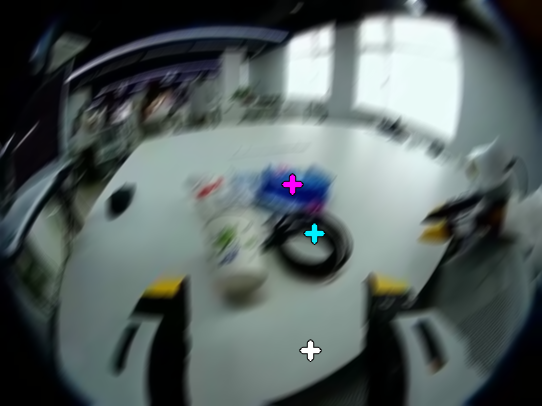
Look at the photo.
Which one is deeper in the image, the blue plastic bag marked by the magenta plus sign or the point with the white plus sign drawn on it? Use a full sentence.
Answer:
Ranking the point with the white plus sign drawn on it and the blue plastic bag marked by the magenta plus sign by depth, the farther comes out as the blue plastic bag marked by the magenta plus sign.
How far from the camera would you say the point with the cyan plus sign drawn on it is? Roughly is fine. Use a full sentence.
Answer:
The camera sees the point with the cyan plus sign drawn on it at a depth of 268 mm.
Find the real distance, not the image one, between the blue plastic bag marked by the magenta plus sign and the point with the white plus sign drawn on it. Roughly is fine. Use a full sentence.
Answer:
The distance from the blue plastic bag marked by the magenta plus sign to the point with the white plus sign drawn on it is 266 mm.
